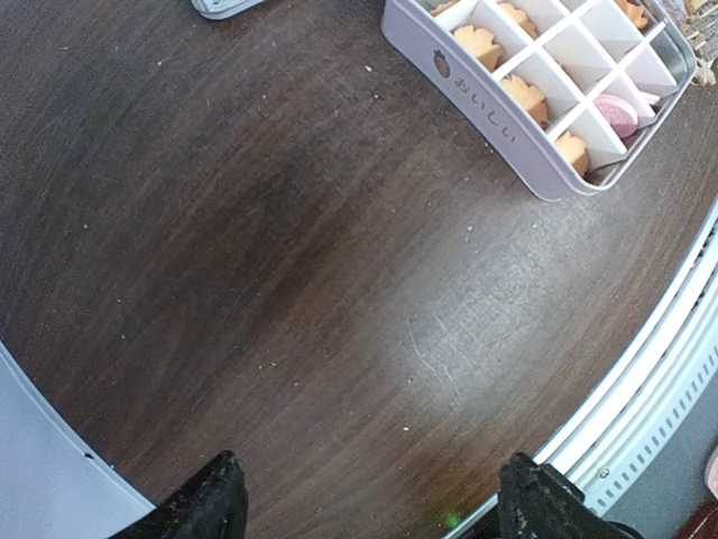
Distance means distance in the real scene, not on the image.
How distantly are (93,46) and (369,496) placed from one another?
0.417 meters

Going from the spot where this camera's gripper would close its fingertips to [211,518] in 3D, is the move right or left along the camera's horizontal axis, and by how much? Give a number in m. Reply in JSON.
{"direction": "left", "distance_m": 0.038}

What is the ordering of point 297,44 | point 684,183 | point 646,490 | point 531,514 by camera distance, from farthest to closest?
point 646,490
point 684,183
point 297,44
point 531,514

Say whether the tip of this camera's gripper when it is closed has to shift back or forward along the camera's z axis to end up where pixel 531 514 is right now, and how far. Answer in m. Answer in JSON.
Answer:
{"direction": "back", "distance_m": 0.021}

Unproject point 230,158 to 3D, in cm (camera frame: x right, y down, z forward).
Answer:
(-9.0, -7.9, 22.5)

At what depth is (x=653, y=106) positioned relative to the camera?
19.7 centimetres

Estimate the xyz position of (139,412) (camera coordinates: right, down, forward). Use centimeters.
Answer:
(-17.3, 9.9, 23.7)

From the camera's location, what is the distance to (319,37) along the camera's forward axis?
0.221 metres

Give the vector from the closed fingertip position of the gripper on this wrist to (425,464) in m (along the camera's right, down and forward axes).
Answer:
(0.040, 0.081, 0.160)

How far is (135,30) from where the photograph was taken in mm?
210

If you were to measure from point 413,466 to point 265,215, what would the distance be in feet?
0.667

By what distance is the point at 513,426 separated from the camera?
0.835 ft

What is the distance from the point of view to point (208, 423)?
0.241m

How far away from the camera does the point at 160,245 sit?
0.228 meters

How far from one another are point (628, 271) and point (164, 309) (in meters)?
0.345

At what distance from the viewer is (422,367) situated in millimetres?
246

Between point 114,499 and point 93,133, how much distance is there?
0.301m

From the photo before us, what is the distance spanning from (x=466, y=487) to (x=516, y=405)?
7.7 centimetres

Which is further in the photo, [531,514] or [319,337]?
[319,337]

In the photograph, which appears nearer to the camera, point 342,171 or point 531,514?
point 531,514

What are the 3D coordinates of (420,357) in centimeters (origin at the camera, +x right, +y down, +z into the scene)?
(3.4, 5.1, 24.5)

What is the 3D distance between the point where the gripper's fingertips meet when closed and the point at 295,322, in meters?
0.155

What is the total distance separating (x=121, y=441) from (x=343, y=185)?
0.856 ft

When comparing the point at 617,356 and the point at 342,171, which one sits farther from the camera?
the point at 617,356

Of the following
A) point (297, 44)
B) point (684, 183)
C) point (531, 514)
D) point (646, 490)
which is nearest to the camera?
point (531, 514)

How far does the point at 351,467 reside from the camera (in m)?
0.250

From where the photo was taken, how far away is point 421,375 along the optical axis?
246mm
